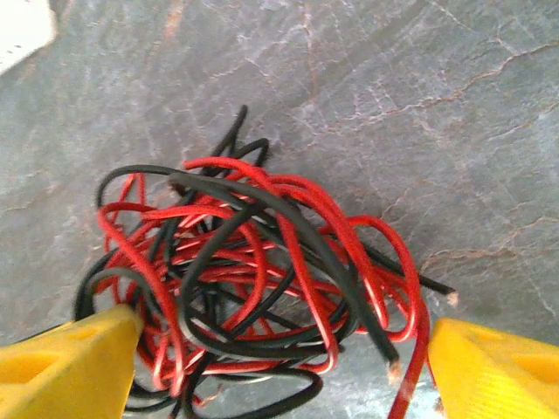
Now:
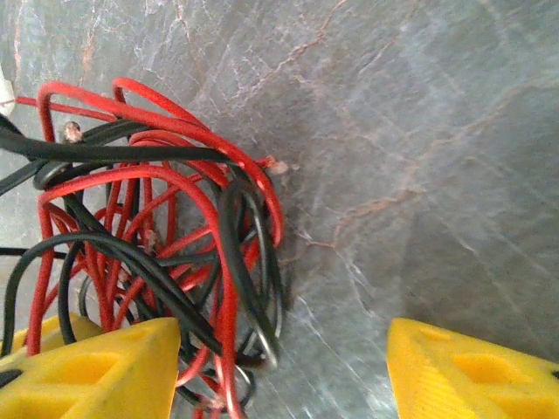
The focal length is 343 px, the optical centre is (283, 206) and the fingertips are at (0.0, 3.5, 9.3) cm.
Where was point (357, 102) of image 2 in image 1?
[478, 163]
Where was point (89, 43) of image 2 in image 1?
[179, 10]
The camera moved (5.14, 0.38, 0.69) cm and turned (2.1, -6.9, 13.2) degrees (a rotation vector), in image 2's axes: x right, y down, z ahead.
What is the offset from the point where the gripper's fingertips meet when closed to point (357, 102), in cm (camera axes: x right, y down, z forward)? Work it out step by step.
Match in image 1: (478, 163)
Lens distortion: small
Without the rotation = (478, 163) rotated by (-2.1, 6.9, -13.2) degrees = (520, 121)
Disparity in x = 520 - 357 = 163 px
Pixels from centre = 520 - 283 = 237 px
Depth = (focal length · move right - pixels from centre · move ahead) / disparity = (343 · 5.14 - 237 · 0.69) / 163 = (1763.02 - 163.53) / 163 = 1599.49 / 163 = 9.8 cm
Right of the camera = (x - centre x) · depth / focal length = (357 - 283) · 9.8 / 343 = 2.1 cm
Down from the camera = (y - centre y) · depth / focal length = (102 - 206) · 9.8 / 343 = -3.0 cm
From the fingertips = (right, down, depth) - fingertips = (2.1, -3.0, 9.8) - (0.0, 3.5, 9.3) = (2.1, -6.5, 0.5) cm
Would closing now pinch that exact spot? no
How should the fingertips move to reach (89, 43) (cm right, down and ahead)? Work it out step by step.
Match in image 1: (179, 10)
Lens distortion: small
Without the rotation = (179, 10) rotated by (-2.1, 6.9, -13.2) degrees = (186, 55)
Disparity in x = 186 - 89 = 97 px
Pixels from centre = 186 - 283 = -97 px
Depth = (focal length · move right - pixels from centre · move ahead) / disparity = (343 · 5.14 - (-97) · 0.69) / 97 = (1763.02 - (-66.93)) / 97 = 1829.95 / 97 = 18.9 cm
Right of the camera ≈ -10.8 cm
Down from the camera ≈ -9.1 cm
From the fingertips = (right, down, depth) - fingertips = (-10.8, -9.1, 18.9) - (0.0, 3.5, 9.3) = (-10.8, -12.6, 9.6) cm
Would closing now pinch that exact spot? no
